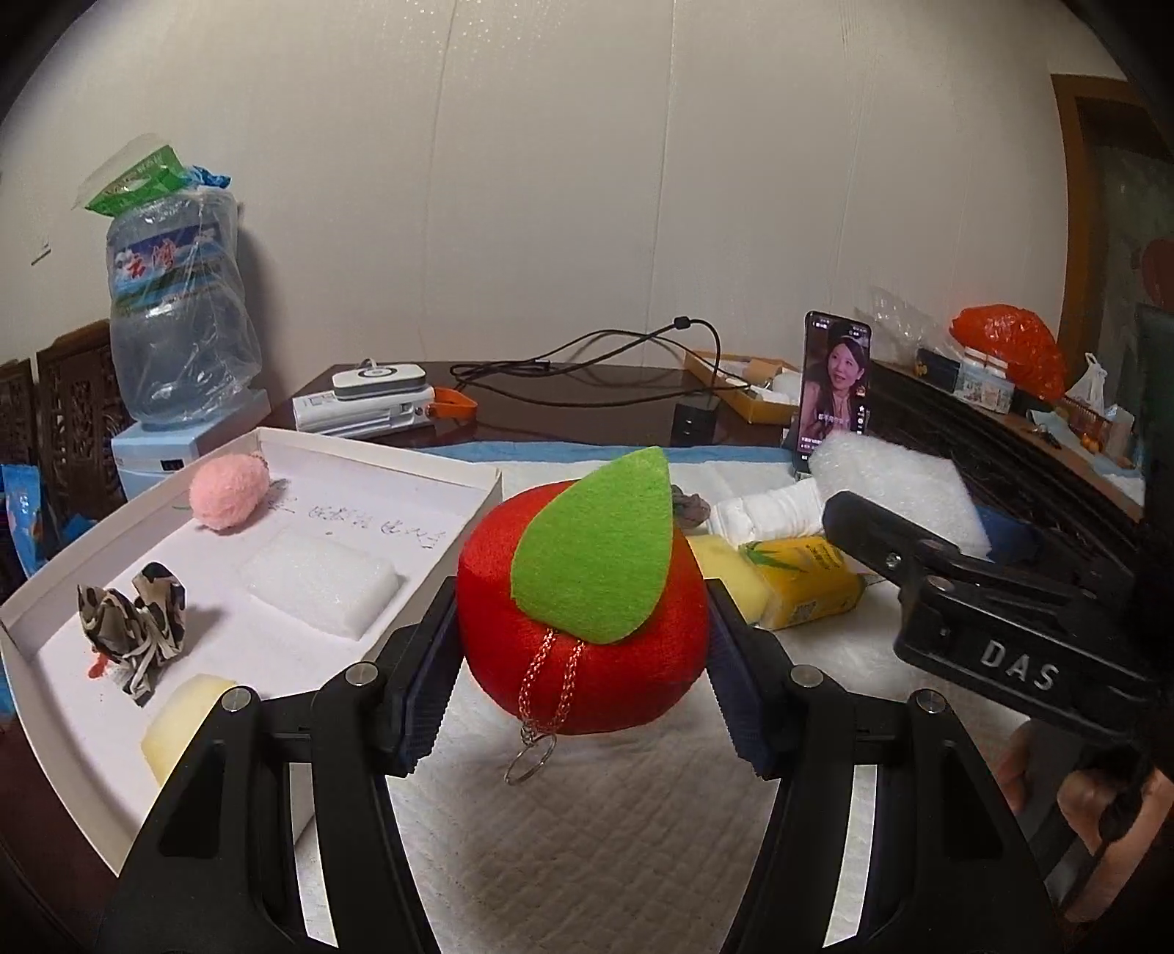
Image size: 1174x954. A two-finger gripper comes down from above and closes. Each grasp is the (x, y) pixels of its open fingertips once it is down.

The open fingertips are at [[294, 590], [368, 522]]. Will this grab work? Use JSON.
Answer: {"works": false, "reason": "finger_hits_object"}

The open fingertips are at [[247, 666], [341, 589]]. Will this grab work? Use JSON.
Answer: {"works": false, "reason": "finger_hits_object"}

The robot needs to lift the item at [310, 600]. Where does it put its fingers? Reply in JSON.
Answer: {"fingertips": [[242, 616], [342, 539]]}

